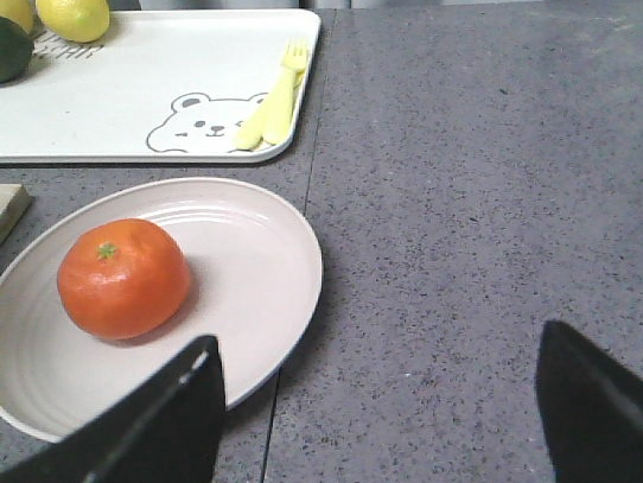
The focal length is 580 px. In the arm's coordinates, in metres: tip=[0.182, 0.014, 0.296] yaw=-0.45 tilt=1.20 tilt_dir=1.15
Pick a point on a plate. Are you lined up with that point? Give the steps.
Plate: pixel (249, 246)
Spot straight below the gripper: below the image
Gap right in the image: about -0.108 m
Gap up in the image: about 0.216 m
Image right, in the arm's axes = (cos(yaw), sin(yaw)) = (cos(-0.45), sin(-0.45)) = (0.900, -0.435)
Image up, in the arm's axes = (-sin(yaw), cos(yaw)) = (0.435, 0.900)
Move = gap right * image right + gap up * image up = -0.108 * (0.900, -0.435) + 0.216 * (0.435, 0.900) = (-0.003, 0.241) m
New position = tip + move = (0.182, 0.014) + (-0.003, 0.241) = (0.179, 0.255) m
Length of the move = sqrt((-0.003)^2 + 0.241^2) = 0.241 m
Lined up (within 0.02 m)? 0.241 >= 0.02, so no
